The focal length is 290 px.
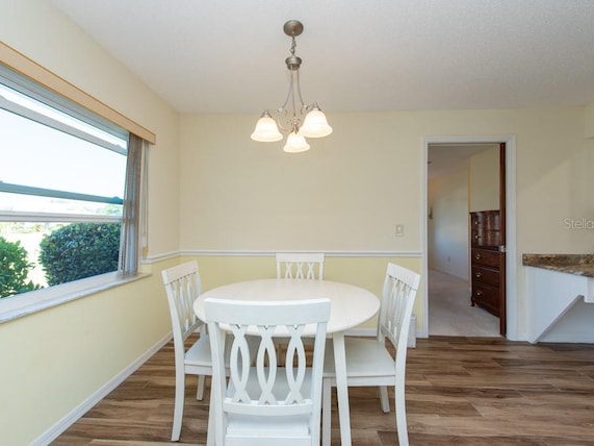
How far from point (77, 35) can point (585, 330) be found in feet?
15.5

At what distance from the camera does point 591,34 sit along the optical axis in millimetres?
1781

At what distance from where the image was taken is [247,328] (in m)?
1.06

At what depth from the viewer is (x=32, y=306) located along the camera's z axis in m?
1.47

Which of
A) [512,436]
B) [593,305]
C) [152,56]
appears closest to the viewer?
[512,436]

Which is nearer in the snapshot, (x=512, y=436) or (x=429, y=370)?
(x=512, y=436)

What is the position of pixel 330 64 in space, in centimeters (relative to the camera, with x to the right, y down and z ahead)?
(24, -113, 208)

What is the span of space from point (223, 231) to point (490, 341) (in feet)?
9.48

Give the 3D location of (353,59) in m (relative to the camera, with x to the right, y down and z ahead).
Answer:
(0.39, -1.13, 2.03)

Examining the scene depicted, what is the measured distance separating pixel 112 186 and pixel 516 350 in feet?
12.2

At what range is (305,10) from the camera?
157cm

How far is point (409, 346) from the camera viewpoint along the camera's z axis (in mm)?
2751

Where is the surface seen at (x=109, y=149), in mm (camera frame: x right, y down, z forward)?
(-1375, -539, 2112)

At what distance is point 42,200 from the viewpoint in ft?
5.19

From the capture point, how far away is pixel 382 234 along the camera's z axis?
301 centimetres

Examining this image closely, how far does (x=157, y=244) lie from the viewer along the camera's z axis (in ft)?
8.62

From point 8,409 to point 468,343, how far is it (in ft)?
11.0

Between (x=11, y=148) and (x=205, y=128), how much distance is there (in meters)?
1.80

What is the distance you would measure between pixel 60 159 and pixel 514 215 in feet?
12.3

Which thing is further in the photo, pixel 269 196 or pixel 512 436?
pixel 269 196

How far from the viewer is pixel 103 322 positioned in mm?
1924

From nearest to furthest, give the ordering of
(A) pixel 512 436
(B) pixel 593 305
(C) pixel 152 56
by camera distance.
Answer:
(A) pixel 512 436 → (C) pixel 152 56 → (B) pixel 593 305

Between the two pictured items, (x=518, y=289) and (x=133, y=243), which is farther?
(x=518, y=289)
